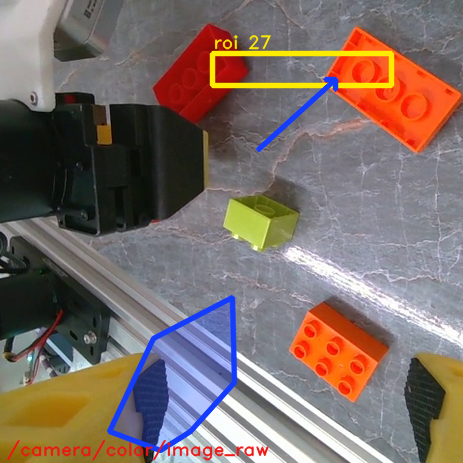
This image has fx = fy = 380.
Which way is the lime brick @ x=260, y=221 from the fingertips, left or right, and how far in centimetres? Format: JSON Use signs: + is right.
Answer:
{"right_cm": -1.4}
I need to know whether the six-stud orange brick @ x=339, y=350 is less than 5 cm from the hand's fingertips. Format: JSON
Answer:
{"answer": false}
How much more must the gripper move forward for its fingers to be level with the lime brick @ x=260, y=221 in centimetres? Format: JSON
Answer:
{"answer_cm": 12.5}
